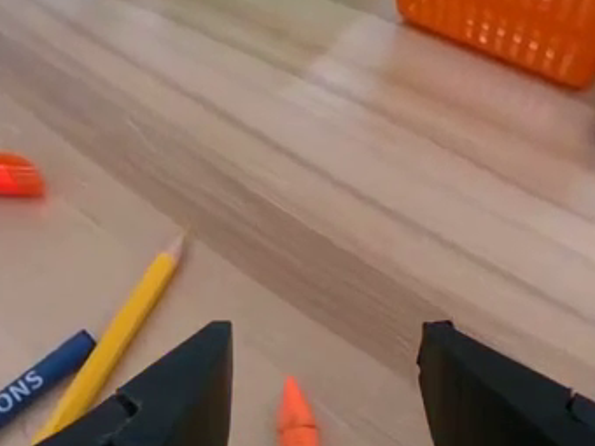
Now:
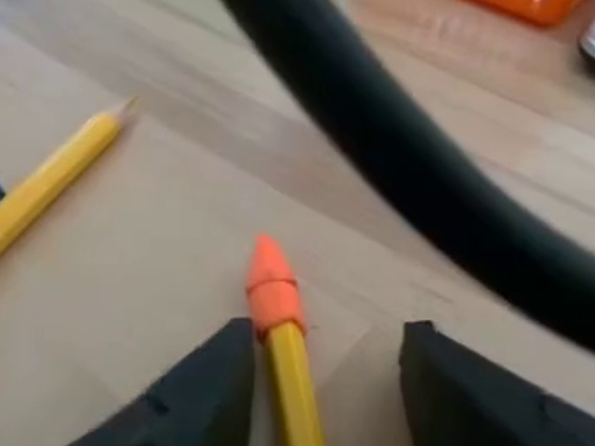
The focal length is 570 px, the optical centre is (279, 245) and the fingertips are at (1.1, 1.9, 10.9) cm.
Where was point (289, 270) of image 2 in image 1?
[310, 412]
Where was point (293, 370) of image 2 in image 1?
out of view
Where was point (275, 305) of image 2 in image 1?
out of view
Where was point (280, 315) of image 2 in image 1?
out of view
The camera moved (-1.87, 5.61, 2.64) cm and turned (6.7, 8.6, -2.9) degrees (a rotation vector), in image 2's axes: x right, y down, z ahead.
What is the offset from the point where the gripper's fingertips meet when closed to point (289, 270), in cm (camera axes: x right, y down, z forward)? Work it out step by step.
Same point in image 1: (310, 412)
Lens distortion: small
Without the rotation = (310, 412) rotated by (-6.7, -8.6, 2.9) degrees = (213, 488)
Shift in y = 488 − 270 = 218 px
Pixels from centre = 488 − 245 = 243 px
Depth = (focal length × move down − pixels from centre × move ahead) ÷ shift = (570 × 5.61 − 243 × 2.64) ÷ 218 = (3197.7 − 641.52) ÷ 218 = 2556.18 ÷ 218 = 11.7 cm
Right of the camera = (x − centre x) × depth ÷ focal length = (289 − 279) × 11.7 ÷ 570 = 0.2 cm
Down from the camera = (y − centre y) × depth ÷ focal length = (270 − 245) × 11.7 ÷ 570 = 0.5 cm
From the fingertips = (right, down, depth) − fingertips = (0.2, 0.5, 11.7) − (1.1, 1.9, 10.9) = (-0.9, -1.4, 0.8) cm
Between the fingers? maybe
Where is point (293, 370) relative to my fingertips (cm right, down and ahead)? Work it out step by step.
Same point in image 1: out of view, so can't triangulate
Depth by eye ≈ 10.4 cm
Right of the camera = (x − centre x) × depth ÷ focal length = (293 − 279) × 10.4 ÷ 570 = 0.3 cm
Down from the camera = (y − centre y) × depth ÷ focal length = (370 − 245) × 10.4 ÷ 570 = 2.3 cm
From the fingertips = (right, down, depth) − fingertips = (0.3, 2.3, 10.4) − (1.1, 1.9, 10.9) = (-0.8, 0.4, -0.5) cm
Between the fingers? yes
